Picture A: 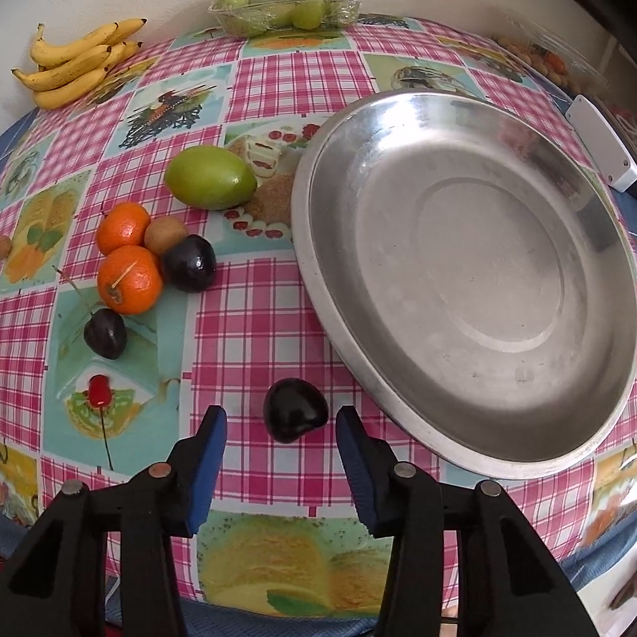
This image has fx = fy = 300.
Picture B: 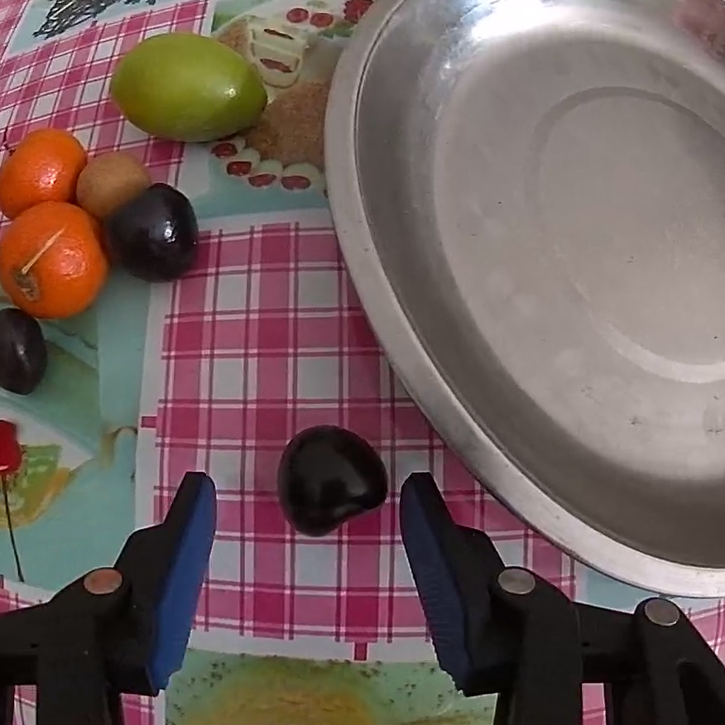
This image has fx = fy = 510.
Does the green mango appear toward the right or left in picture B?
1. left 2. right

1

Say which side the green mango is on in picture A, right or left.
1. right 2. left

2

